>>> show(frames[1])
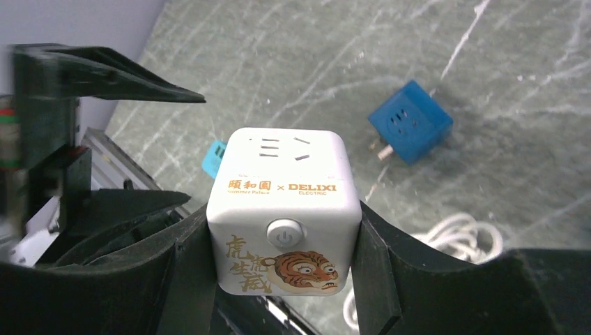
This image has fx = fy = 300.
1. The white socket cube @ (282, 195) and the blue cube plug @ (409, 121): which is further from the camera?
The blue cube plug
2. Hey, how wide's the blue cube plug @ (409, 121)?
About 0.058 metres
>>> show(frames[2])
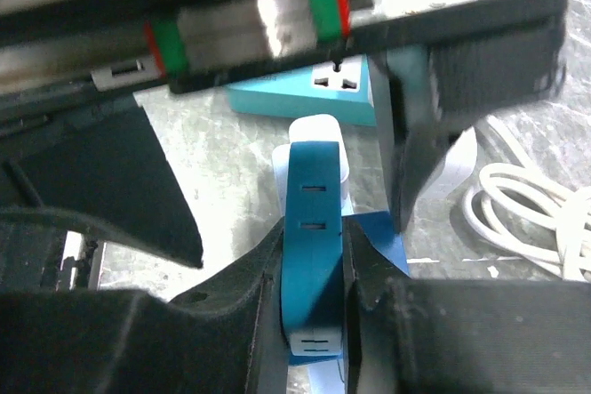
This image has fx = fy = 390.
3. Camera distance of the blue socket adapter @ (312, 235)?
About 0.109 metres
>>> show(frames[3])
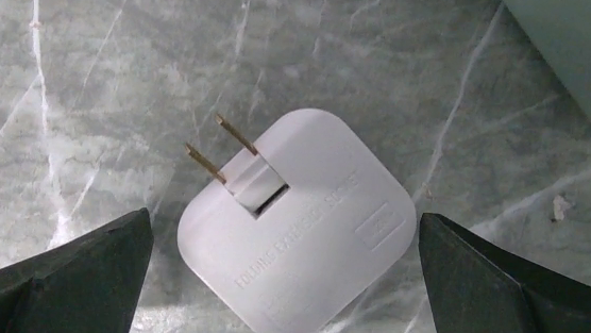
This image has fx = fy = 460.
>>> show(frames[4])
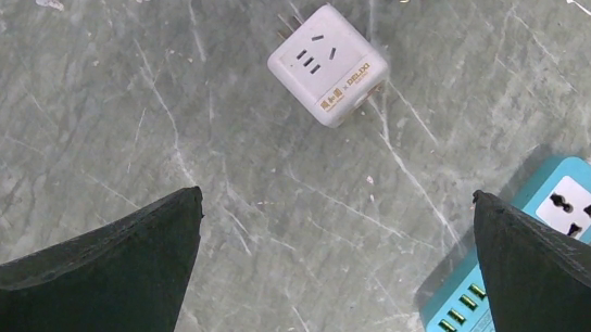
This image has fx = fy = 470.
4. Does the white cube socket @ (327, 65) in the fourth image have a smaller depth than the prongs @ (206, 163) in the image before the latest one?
No
